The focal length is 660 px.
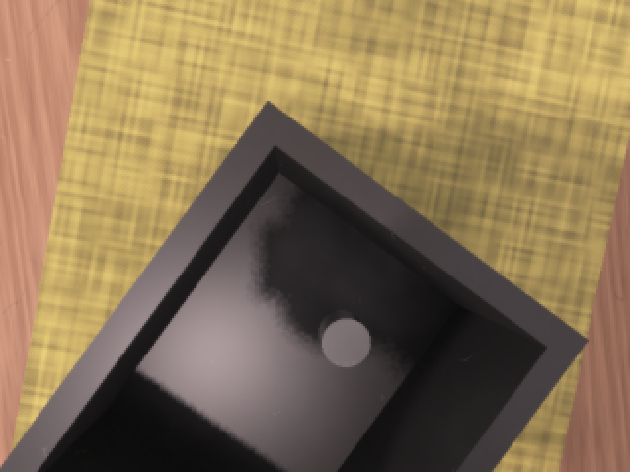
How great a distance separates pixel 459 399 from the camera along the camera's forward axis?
189mm

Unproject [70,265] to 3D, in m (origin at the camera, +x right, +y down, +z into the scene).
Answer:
(-0.090, 0.011, 0.245)

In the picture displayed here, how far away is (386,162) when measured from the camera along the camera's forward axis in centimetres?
24.9

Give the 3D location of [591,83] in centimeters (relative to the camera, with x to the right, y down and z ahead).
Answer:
(10.6, -5.8, 25.2)

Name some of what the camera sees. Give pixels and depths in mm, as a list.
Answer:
- cap (344, 338): 224 mm
- bin (275, 399): 246 mm

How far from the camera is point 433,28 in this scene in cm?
24.9

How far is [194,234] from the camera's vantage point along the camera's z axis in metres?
0.16

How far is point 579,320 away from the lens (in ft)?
0.83

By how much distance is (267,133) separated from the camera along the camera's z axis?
0.520ft

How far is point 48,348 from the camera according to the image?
245mm

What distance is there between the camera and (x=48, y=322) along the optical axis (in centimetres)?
24.5
